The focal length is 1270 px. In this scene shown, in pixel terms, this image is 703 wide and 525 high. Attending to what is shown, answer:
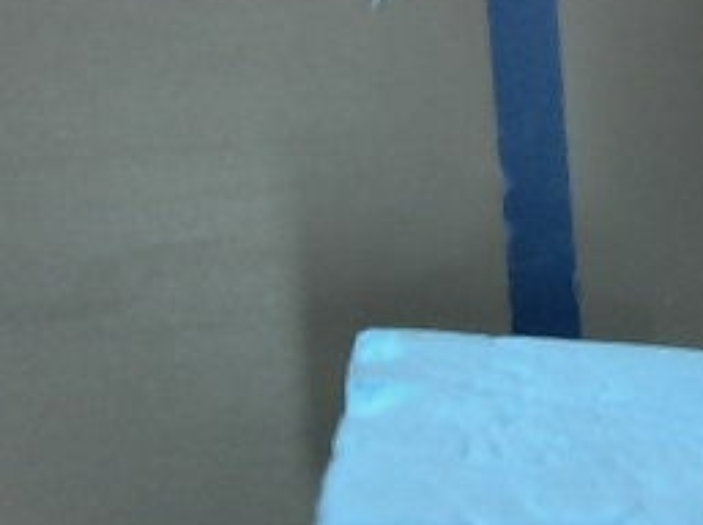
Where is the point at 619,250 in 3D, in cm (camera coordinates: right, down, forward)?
(3.9, -0.2, 18.1)

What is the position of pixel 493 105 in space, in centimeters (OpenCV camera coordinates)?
(2.0, -2.2, 17.8)

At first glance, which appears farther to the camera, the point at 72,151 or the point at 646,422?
the point at 72,151

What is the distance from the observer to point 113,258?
187 millimetres

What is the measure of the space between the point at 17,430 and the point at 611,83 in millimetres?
100

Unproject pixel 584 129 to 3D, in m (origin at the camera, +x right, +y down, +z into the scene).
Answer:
(0.033, -0.019, 0.178)

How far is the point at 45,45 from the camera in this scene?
182 mm

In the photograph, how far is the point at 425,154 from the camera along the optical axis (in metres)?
0.180

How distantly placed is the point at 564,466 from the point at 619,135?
64 mm

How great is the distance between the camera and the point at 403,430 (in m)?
0.135

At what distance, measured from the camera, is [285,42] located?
0.179 m

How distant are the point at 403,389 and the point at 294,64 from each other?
0.057 m

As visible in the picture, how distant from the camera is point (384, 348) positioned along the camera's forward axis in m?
0.154

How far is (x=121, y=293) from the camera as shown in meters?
0.188

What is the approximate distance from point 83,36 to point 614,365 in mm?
87

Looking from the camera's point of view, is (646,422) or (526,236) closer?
(646,422)

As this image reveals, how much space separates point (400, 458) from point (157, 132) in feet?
0.240

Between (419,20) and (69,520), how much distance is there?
3.54 inches

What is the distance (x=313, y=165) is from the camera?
0.598ft

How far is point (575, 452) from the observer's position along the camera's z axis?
13.1cm
